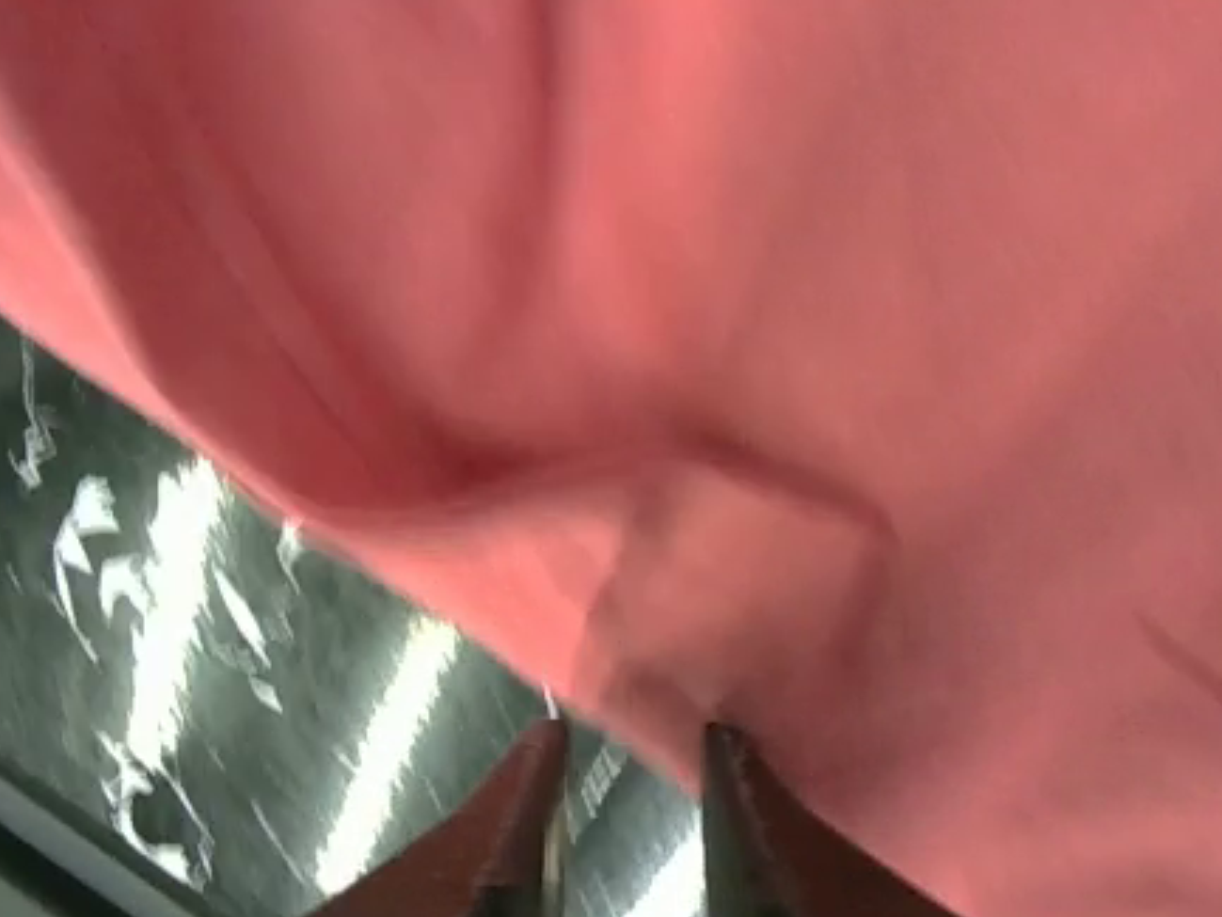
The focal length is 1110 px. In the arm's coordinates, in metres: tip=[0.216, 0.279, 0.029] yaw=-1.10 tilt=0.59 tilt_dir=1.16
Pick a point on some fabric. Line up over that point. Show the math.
Fabric: at (949, 354)
Spot straight below the gripper: (651, 725)
Error right in the picture ≈ 0.034 m
Error up in the picture ≈ 0.053 m
Picture right, in the arm's axes = (cos(yaw), sin(yaw)) = (cos(-1.10), sin(-1.10)) = (0.454, -0.891)
Picture up, in the arm's axes = (-sin(yaw), cos(yaw)) = (0.891, 0.454)
Move = error right × picture right + error up × picture up = 0.034 × (0.454, -0.891) + 0.053 × (0.891, 0.454) = (0.063, -0.006) m
Goal = tip + move = (0.216, 0.279) + (0.063, -0.006) = (0.279, 0.273) m
Length of the move = √(0.063² + (-0.006)²) = 0.063 m
Already lined up (within 0.02 m)? 0.063 ≥ 0.02, so no
